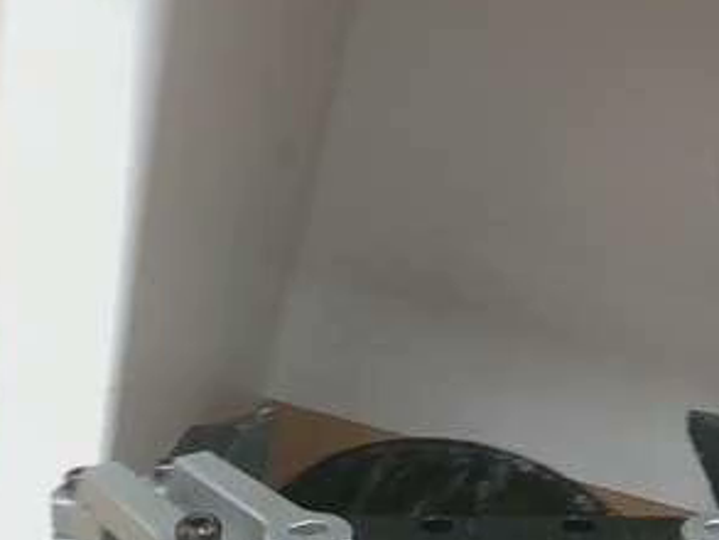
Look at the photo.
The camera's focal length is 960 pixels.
Q: How far away does point (452, 77) sit from the point where this was shot? [cm]
A: About 71.3 cm.
Q: How far is point (492, 347) located from point (631, 305)? [cm]
A: About 12.3 cm.
Q: What depth does the camera see point (541, 420) at? [cm]
A: About 84.5 cm.
